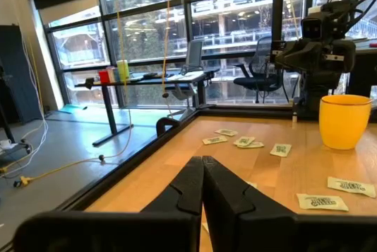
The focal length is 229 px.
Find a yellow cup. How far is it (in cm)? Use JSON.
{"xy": [345, 121], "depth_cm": 45.7}
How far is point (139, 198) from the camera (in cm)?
41.3
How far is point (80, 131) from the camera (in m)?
3.58
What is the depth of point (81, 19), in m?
3.89
